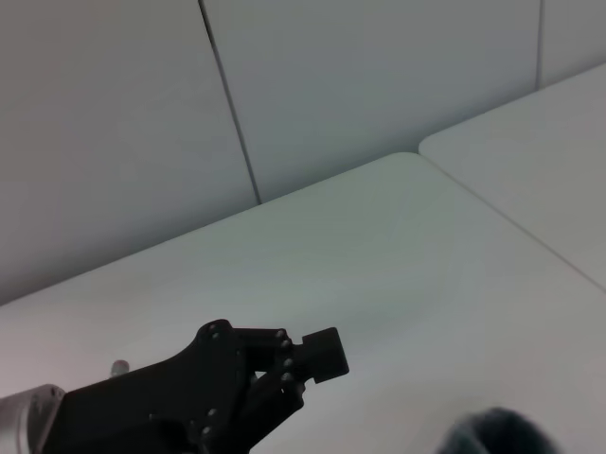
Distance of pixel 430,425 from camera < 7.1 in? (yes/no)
no

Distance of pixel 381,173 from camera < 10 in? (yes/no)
no

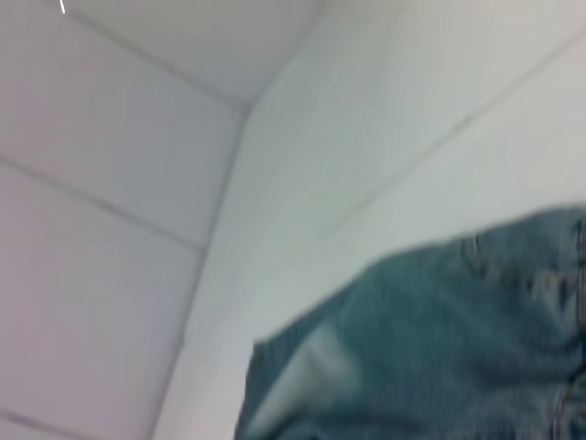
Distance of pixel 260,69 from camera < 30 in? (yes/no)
no

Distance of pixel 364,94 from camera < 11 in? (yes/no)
no

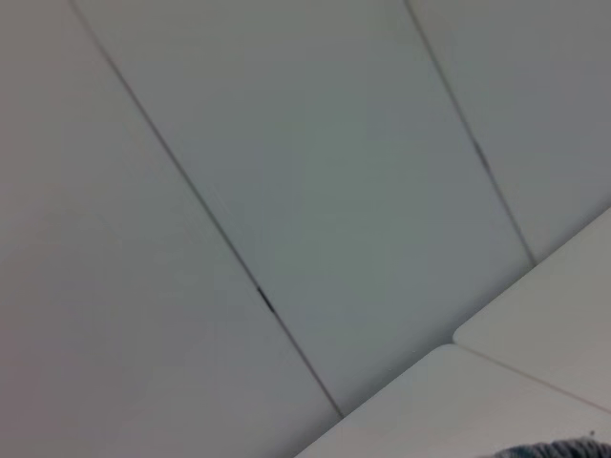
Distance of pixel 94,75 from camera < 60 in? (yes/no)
yes

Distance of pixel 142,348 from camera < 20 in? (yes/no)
no

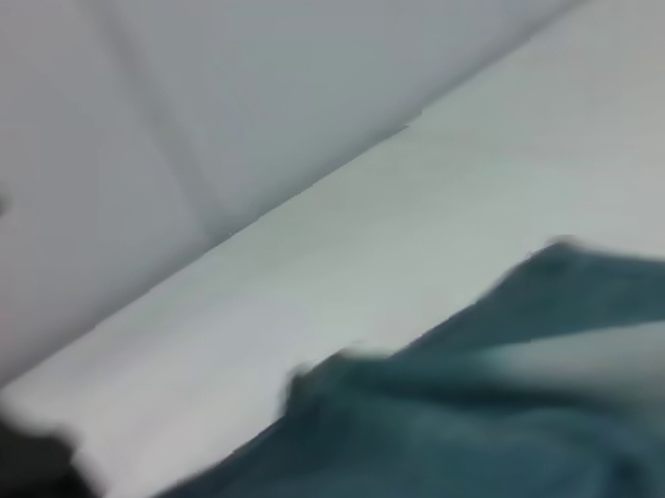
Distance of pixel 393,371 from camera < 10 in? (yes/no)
no

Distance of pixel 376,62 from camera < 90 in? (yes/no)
yes

